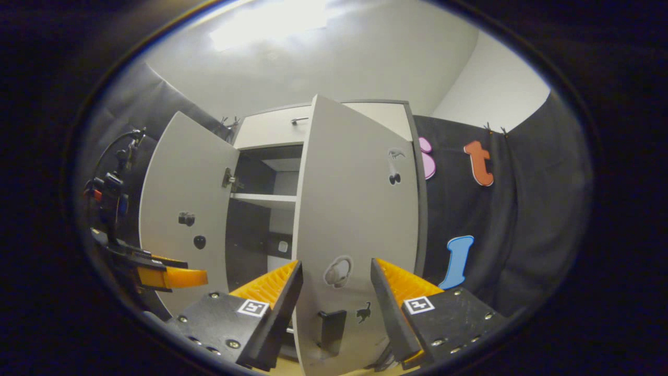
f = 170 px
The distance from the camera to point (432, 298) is 65 millimetres.
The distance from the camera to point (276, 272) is 118 millimetres.
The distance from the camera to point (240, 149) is 448 millimetres.
